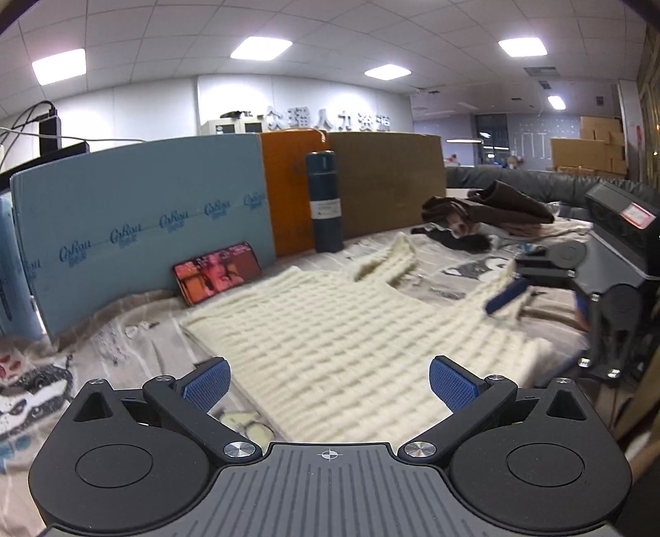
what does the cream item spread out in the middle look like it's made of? It looks like a soft knitted fabric.
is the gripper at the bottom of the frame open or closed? The gripper is open, with its two blue-padded fingers well apart.
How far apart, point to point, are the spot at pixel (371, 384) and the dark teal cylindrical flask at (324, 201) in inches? 18.4
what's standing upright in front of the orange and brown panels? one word Flask
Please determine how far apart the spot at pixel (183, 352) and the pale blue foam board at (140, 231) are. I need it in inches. 8.5
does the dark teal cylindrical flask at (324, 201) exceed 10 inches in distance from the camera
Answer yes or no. Yes.
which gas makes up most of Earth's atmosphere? Nitrogen
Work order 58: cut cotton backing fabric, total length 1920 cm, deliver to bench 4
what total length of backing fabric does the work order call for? 1920 cm
